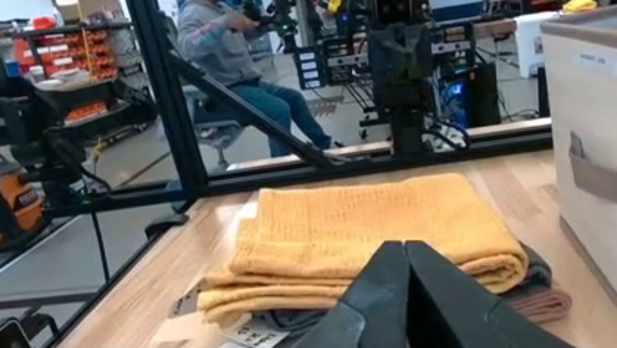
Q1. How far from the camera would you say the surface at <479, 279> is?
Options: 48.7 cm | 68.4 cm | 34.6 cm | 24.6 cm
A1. 34.6 cm

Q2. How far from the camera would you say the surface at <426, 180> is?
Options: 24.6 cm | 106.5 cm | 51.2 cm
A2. 51.2 cm

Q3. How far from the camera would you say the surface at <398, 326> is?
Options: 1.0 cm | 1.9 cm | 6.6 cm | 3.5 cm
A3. 6.6 cm

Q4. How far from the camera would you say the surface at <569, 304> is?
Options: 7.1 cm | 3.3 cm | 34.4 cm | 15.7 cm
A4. 34.4 cm

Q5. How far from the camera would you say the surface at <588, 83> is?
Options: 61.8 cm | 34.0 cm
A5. 34.0 cm

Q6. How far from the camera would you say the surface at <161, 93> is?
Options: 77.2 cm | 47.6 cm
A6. 77.2 cm

